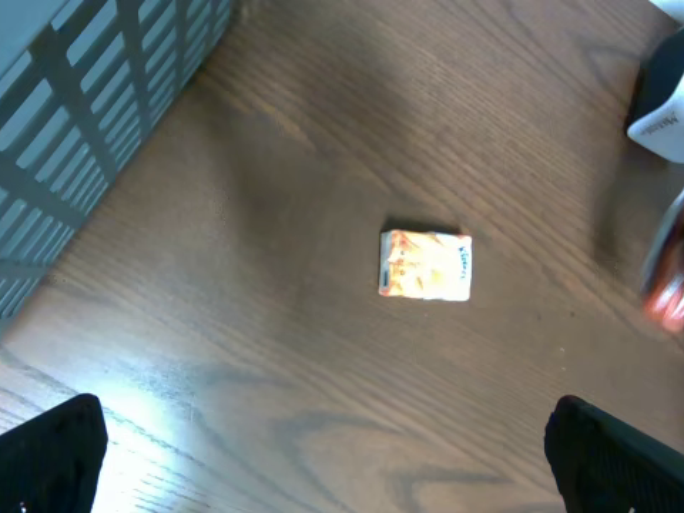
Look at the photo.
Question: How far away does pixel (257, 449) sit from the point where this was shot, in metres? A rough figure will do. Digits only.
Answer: 0.35

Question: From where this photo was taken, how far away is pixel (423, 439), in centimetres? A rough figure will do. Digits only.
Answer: 39

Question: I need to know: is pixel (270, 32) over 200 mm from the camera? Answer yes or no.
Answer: Yes

